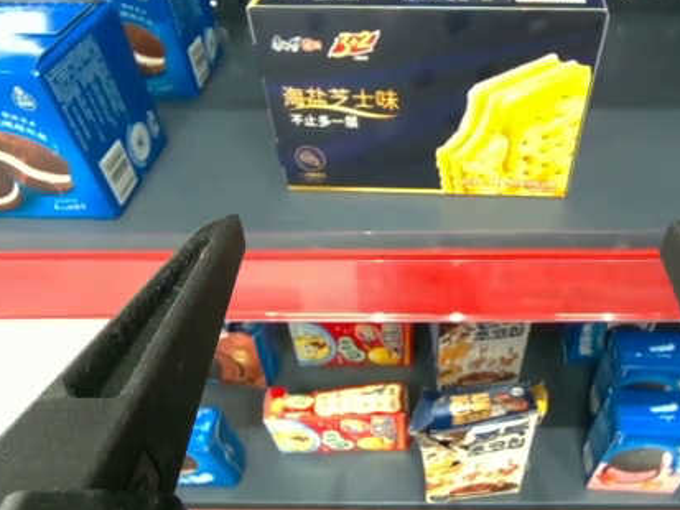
How far off is the red shelf lip seen at x=410, y=285 from whoever took this picture, in inches?

11.7 inches

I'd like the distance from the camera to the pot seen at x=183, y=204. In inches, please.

No pot visible

Find the depth of the blue cookie box seen at x=15, y=104. In inches, please.

10.9 inches

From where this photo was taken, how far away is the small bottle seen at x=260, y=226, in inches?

No small bottle in view

